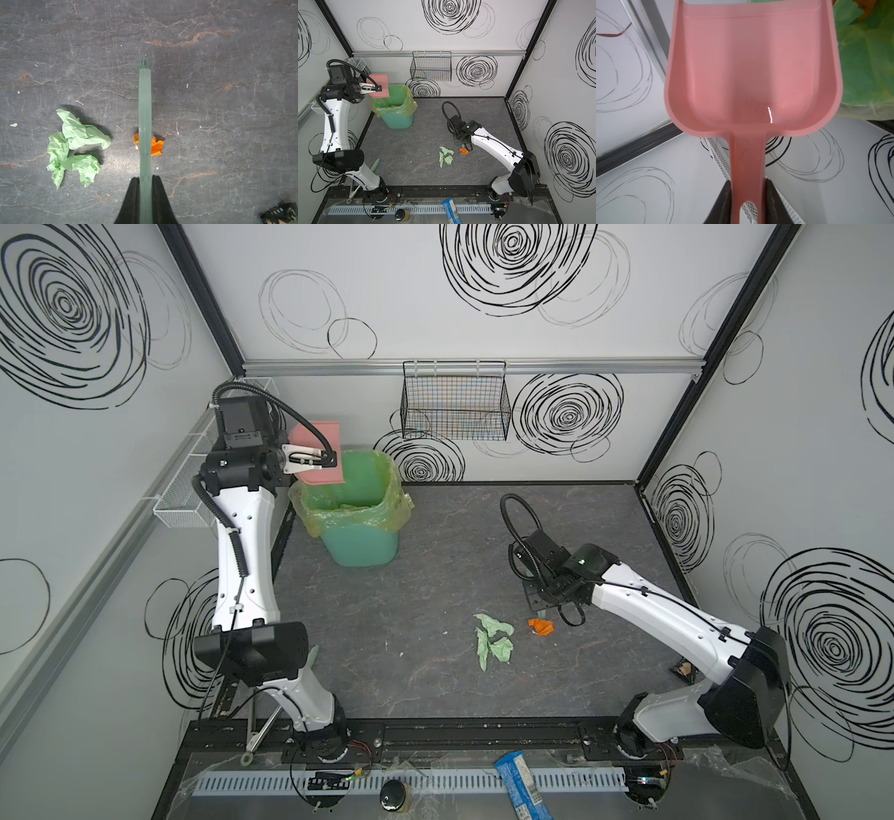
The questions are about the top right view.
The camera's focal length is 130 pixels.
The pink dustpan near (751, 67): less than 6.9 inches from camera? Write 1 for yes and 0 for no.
1
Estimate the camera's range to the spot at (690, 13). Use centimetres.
13.0 centimetres.
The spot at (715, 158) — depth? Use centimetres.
29.4 centimetres.
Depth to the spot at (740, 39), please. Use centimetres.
12.9 centimetres.
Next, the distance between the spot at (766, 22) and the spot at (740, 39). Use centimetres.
3.0 centimetres.
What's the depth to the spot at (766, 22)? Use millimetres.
127 millimetres.
